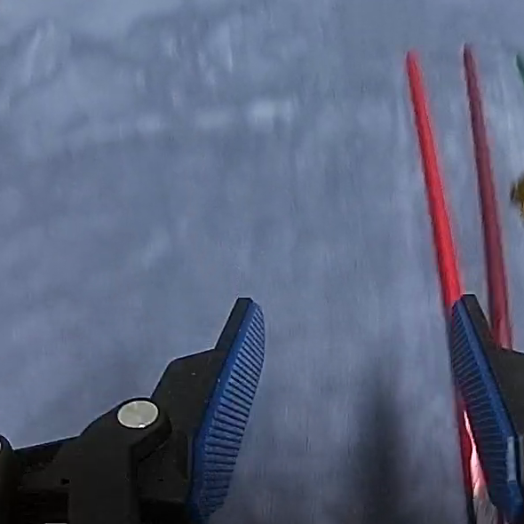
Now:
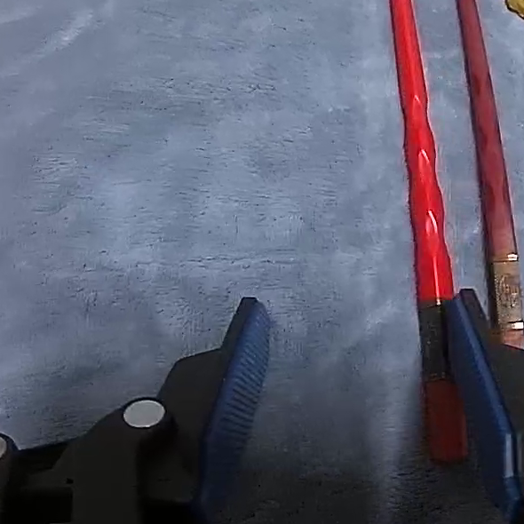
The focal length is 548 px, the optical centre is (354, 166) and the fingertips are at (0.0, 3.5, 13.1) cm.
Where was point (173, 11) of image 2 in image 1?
[240, 237]
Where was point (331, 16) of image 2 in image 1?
[375, 241]
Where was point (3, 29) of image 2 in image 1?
[87, 239]
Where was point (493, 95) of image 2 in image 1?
[508, 310]
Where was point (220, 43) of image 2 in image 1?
[283, 272]
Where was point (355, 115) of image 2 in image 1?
[397, 338]
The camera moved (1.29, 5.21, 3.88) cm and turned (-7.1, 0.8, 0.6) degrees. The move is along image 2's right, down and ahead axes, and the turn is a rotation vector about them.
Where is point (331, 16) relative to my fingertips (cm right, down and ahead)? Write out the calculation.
Same point in image 1: (375, 241)
Lens distortion: small
Without the rotation = (375, 241) rotated by (7.1, -0.8, -0.6) degrees = (368, 172)
Parallax in y = 172 - 16 = 156 px
Pixels from centre = 172 - 166 = 6 px
Depth = (focal length * move down - pixels from centre * move ahead) / parallax = (548 * 5.21 - 6 * 3.88) / 156 = (2855.08 - 23.28) / 156 = 2831.8 / 156 = 18.2 cm
Right of the camera = (x - centre x) * depth / focal length = (331 - 354) * 18.2 / 548 = -0.8 cm
Down from the camera = (y - centre y) * depth / focal length = (16 - 166) * 18.2 / 548 = -5.0 cm
Offset = (right, down, depth) - fingertips = (-0.8, -5.0, 18.2) - (0.0, 3.5, 13.1) = (-0.8, -8.5, 5.1) cm
Is that point where the fingertips would close? no
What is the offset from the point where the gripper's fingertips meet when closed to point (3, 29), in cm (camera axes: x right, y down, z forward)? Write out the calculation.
Same point in image 1: (87, 239)
Lens distortion: too large to triangulate
Depth ~ 15.5 cm
Right of the camera ~ -12.0 cm
Down from the camera ~ -4.7 cm
Offset = (right, down, depth) - fingertips = (-12.0, -4.7, 15.5) - (0.0, 3.5, 13.1) = (-12.0, -8.2, 2.4) cm
Is that point where the fingertips would close? no
